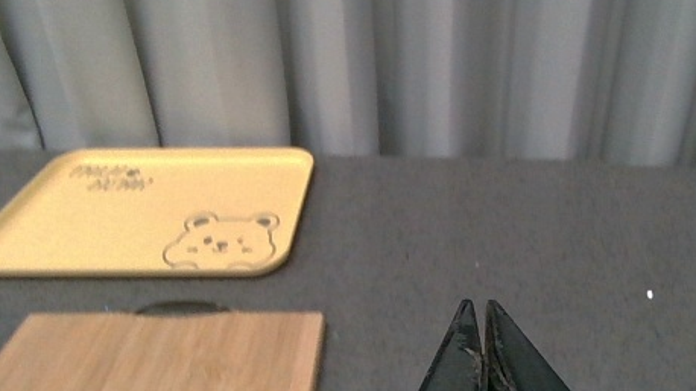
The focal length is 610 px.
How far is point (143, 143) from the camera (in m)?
0.745
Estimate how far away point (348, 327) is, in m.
0.489
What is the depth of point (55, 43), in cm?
65.5
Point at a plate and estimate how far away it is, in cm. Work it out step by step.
Location: (102, 210)
Endpoints: (0, 212), (300, 212)
Size in pixels = 300 - 0 = 300 px
Real size ≈ 31.2 cm
Depth = focal length · real size / size in pixels = 610 · 31.2 / 300 = 63.4 cm
